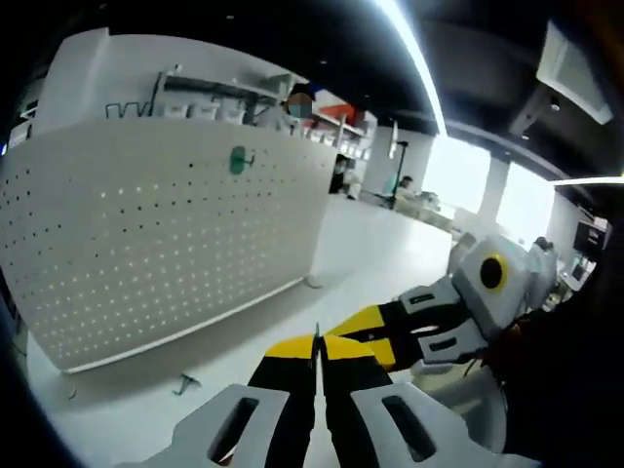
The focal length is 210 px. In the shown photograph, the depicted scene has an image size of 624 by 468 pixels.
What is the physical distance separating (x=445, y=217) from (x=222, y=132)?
3.117 meters

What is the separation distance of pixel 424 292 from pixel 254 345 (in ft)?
1.061

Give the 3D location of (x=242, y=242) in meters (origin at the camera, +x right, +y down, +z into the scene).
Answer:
(-0.133, 0.007, 0.363)

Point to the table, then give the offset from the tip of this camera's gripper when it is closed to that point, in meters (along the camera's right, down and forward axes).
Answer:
(370, 253), offset (0.233, 0.015, 0.727)

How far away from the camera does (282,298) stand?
49.4cm

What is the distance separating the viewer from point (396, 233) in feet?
3.991

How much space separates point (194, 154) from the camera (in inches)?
9.02

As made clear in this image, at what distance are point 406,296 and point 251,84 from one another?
325.0cm

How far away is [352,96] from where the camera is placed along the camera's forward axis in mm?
3572

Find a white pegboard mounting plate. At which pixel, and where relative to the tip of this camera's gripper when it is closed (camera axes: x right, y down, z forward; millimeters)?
(157, 244), offset (-220, -42, 107)

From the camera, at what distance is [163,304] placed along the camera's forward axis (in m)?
0.263

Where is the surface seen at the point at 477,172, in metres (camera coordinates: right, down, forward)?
(3.889, -1.590, 3.660)

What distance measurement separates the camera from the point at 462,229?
13.530 ft

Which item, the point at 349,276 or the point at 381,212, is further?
the point at 381,212

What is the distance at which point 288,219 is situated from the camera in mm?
442

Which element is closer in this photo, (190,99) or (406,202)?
(190,99)

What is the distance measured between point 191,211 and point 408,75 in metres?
3.735

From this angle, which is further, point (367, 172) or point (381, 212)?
point (367, 172)

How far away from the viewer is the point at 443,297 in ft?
0.491
